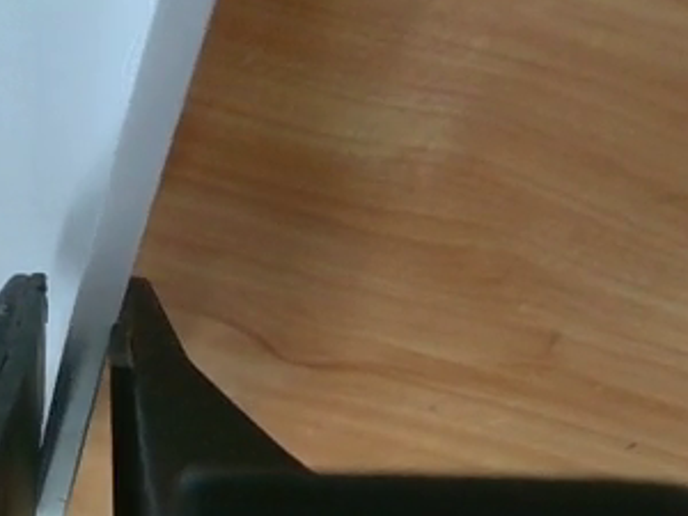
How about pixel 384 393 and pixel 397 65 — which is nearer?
pixel 397 65

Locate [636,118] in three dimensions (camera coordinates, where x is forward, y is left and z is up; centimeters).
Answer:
(15.3, -4.1, 2.1)

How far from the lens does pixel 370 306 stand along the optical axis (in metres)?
0.169

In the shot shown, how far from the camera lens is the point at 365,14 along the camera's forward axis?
0.141 meters

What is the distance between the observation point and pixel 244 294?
166 mm

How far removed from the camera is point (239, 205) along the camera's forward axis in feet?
0.513

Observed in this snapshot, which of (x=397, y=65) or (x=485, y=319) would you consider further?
(x=485, y=319)

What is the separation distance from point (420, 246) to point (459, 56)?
0.032 metres

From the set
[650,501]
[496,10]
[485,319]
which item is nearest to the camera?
[650,501]

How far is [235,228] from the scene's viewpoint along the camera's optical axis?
0.159 metres

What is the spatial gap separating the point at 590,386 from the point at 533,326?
1.6 cm

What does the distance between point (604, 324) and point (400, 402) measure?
0.036 meters

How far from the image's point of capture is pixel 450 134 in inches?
6.00

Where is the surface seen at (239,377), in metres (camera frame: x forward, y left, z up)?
(0.176, 0.019, -0.021)

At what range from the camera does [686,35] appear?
147 mm

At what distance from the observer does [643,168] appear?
15.8 cm

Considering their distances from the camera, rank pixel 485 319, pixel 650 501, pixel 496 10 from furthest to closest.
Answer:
pixel 485 319, pixel 496 10, pixel 650 501

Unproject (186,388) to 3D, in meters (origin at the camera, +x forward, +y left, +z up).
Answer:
(0.099, 0.016, -0.013)

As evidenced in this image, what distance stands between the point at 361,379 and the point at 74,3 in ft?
0.270

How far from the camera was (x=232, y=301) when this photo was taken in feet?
0.546

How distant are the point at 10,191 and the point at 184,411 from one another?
0.235 feet

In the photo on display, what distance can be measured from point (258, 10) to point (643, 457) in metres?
0.107

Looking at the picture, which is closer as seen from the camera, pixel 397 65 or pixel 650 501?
pixel 650 501
